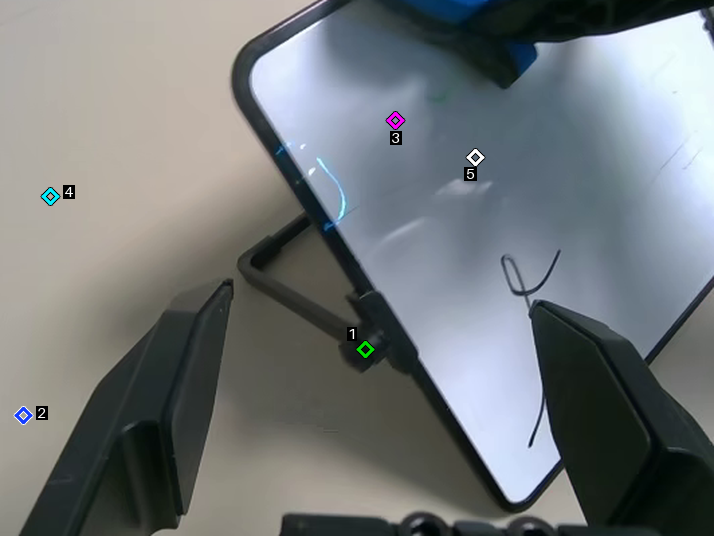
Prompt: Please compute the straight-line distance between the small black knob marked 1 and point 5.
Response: around 0.083 metres

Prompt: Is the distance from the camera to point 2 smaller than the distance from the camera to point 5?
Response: no

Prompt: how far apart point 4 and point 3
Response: around 0.208 metres

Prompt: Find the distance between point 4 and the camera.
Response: around 0.283 metres

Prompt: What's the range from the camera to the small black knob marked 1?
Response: around 0.173 metres

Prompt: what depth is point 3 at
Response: around 0.179 metres

